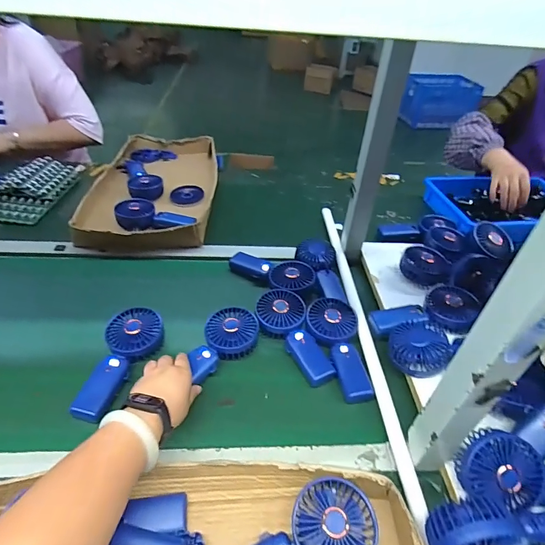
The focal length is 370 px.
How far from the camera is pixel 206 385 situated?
1.771 ft

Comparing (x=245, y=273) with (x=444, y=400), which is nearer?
(x=444, y=400)

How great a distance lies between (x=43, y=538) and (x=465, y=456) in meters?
0.410

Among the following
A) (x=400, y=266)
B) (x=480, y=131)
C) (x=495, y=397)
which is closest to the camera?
(x=495, y=397)

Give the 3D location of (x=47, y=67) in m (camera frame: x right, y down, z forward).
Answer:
(-0.640, -0.583, 1.041)

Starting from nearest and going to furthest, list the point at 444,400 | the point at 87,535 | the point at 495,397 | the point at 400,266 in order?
the point at 87,535 → the point at 495,397 → the point at 444,400 → the point at 400,266

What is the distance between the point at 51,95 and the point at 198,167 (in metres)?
0.478

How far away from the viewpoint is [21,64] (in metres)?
1.020

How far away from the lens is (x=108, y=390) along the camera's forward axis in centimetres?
51.6

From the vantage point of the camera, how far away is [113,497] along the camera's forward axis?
32.3 centimetres

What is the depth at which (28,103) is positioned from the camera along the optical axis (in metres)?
1.053

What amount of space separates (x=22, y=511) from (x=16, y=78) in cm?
117.7

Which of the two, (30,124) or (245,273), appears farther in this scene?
(30,124)

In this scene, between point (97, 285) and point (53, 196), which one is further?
point (53, 196)

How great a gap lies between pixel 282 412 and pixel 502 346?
32.3 cm

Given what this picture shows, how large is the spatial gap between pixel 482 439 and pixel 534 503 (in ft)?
0.290

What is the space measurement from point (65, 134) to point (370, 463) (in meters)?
1.254

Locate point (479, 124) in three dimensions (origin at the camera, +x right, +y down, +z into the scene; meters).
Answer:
(0.590, -0.423, 1.046)

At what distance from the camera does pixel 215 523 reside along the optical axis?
0.409 meters

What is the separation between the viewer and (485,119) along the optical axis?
104.1 cm

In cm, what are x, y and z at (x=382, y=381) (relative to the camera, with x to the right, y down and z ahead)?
(16.6, 16.5, 55.3)

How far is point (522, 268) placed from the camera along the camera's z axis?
0.281 m

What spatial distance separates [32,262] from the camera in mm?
723
